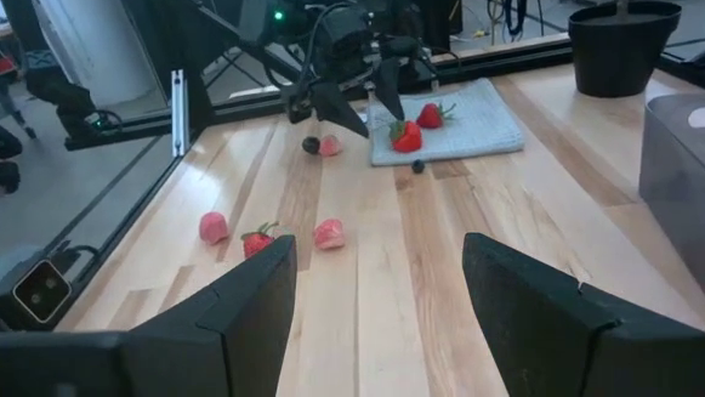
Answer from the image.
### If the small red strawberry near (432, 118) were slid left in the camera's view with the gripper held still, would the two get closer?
yes

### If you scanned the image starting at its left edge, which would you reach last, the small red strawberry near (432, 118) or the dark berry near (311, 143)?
the small red strawberry

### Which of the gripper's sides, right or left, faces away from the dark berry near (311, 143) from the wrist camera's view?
right

